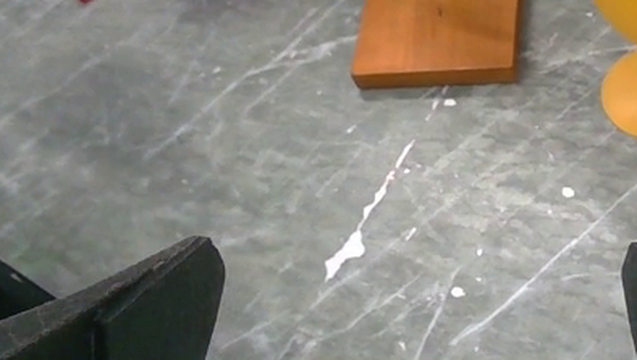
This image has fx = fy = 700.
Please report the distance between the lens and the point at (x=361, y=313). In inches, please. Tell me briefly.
From the viewpoint of this photo, the point at (x=361, y=313) is 17.6 inches away.
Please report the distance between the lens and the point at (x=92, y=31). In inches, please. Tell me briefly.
From the viewpoint of this photo, the point at (x=92, y=31) is 26.7 inches away.
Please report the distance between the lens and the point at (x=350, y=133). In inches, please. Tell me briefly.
From the viewpoint of this photo, the point at (x=350, y=133) is 20.3 inches away.
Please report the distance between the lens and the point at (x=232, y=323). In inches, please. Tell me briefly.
From the viewpoint of this photo, the point at (x=232, y=323) is 18.9 inches away.
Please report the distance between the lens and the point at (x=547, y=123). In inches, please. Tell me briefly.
From the viewpoint of this photo, the point at (x=547, y=123) is 17.9 inches away.
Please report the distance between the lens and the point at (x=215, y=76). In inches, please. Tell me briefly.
From the viewpoint of this photo, the point at (x=215, y=76) is 23.3 inches away.
